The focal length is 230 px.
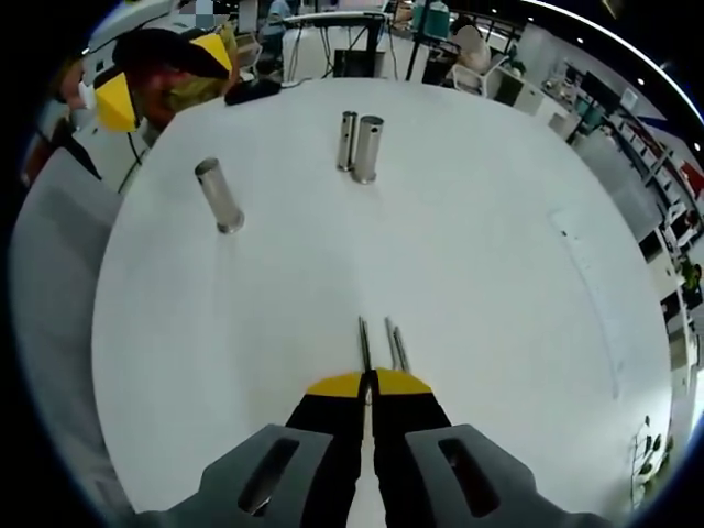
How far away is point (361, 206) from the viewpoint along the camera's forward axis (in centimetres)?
20.2

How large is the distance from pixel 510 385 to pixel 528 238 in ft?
0.539

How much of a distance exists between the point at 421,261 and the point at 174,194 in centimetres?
27.2

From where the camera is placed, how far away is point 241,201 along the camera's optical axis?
0.624ft

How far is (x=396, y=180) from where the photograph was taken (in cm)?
22.5

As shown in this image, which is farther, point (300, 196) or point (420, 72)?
point (420, 72)

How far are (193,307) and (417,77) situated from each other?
88.12 inches

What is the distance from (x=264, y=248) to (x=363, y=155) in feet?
0.382

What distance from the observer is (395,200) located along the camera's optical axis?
0.210m

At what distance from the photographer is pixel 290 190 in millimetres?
202

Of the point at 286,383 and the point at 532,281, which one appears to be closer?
the point at 286,383

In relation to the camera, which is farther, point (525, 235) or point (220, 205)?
point (525, 235)

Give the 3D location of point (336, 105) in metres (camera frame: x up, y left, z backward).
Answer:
(0.263, 0.045, -0.306)

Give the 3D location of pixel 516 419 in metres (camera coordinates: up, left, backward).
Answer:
(-0.120, -0.120, -0.125)

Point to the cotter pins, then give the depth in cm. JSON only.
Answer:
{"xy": [365, 347], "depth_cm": 14.4}

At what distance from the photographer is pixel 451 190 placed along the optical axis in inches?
9.05

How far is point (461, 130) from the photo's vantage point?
31.8 centimetres

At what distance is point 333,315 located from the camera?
0.503 feet
